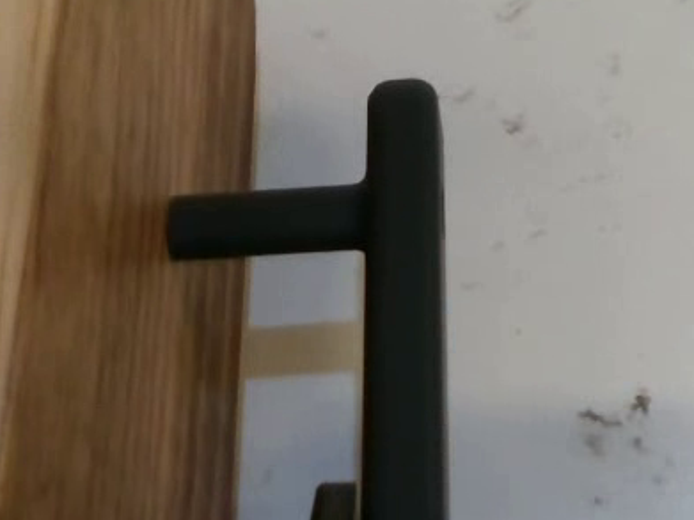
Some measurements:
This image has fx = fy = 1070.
Q: Check: point <325, 142> nearer than 200 mm to camera?
A: no
Q: Give me the range from the camera to point <641, 403>.
A: 248 mm
Q: Judging by depth only, is point <222, 126> nearer to the viewer than the handle at <407, 361>?
A: no
Q: Range to point <478, 485>?
A: 248 mm
Q: Looking at this photo, is point <508, 272> or point <36, 119> farther from where the picture was taken?
A: point <508, 272>
Q: I want to know how far point <251, 137> is from the camera.
A: 302 mm
